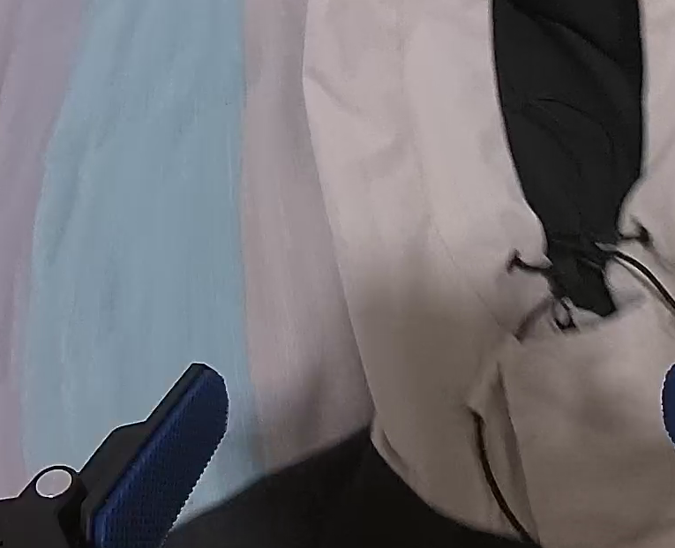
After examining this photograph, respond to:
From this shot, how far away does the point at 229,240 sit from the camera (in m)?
0.269

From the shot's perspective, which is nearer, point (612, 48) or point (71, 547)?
point (71, 547)

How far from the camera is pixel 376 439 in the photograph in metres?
0.195

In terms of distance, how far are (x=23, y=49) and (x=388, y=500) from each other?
1.359ft

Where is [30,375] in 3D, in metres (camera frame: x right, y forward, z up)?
(-0.176, 0.270, -0.059)

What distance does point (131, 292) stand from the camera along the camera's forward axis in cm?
27.2

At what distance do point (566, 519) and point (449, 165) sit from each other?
150mm

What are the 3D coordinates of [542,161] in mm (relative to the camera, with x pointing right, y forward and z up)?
(92, 230, 51)

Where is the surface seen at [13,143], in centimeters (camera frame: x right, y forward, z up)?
(-23.6, 33.2, 8.4)

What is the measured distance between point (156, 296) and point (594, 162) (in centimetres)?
22.3

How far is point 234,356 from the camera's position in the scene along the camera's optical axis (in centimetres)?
24.9

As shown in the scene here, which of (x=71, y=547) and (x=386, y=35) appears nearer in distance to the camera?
(x=71, y=547)

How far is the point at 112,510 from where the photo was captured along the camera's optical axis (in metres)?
0.072

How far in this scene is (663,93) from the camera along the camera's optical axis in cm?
20.2

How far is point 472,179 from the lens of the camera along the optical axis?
220 mm

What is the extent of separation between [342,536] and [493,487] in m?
0.059

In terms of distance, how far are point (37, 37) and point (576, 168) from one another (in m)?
0.405

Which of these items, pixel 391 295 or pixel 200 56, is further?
pixel 200 56

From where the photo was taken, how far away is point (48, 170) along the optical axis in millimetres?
315

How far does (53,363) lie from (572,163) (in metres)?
0.287

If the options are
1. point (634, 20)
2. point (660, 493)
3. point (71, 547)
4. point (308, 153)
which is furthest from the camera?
point (308, 153)

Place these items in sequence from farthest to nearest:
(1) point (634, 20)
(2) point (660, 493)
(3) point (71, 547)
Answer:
(1) point (634, 20) > (2) point (660, 493) > (3) point (71, 547)

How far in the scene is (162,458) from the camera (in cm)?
8.8
